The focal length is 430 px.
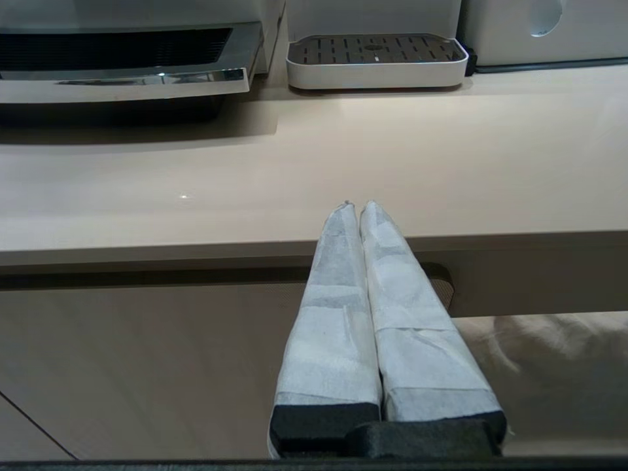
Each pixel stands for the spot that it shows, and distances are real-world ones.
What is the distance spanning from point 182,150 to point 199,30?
0.141 m

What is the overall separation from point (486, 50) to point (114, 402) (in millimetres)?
536

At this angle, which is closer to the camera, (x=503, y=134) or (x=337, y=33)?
(x=503, y=134)

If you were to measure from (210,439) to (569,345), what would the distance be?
50.5 cm

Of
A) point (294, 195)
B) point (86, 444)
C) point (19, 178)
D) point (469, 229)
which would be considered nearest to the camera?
point (469, 229)

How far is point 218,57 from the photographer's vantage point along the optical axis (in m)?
0.367

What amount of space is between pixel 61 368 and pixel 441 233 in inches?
13.40

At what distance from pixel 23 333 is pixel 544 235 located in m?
0.397

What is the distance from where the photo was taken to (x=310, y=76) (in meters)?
0.430

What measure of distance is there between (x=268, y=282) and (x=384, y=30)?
1.143 ft

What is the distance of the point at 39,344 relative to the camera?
34.7cm

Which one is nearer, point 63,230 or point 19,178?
point 63,230

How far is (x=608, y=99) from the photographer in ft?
1.377

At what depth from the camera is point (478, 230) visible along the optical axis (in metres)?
0.280

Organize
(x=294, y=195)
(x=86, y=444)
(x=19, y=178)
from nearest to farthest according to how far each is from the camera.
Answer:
(x=294, y=195) → (x=19, y=178) → (x=86, y=444)

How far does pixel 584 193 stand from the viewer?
0.307 meters

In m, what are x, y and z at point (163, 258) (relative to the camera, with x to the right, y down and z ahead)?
(-0.101, 0.016, 0.286)

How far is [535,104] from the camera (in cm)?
41.4

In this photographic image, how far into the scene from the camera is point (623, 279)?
1.029 feet

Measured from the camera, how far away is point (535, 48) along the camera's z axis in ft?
1.537

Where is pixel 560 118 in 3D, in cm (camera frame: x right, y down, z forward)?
(23.1, -11.0, 39.2)

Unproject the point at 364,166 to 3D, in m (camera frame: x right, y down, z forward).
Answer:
(0.041, -0.056, 0.341)

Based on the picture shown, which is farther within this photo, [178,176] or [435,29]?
[435,29]
